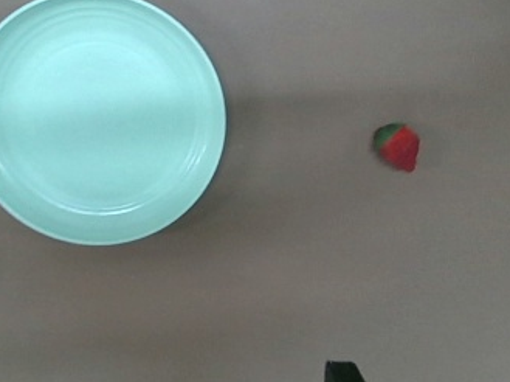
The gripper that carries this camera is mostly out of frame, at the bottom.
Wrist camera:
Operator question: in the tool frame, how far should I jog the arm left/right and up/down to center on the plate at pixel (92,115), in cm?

The in-plane displacement from the gripper axis to the plate at pixel (92,115) amounts to 6.4 cm to the left and 5.9 cm up.

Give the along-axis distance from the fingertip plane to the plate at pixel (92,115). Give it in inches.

About 12.5 in.

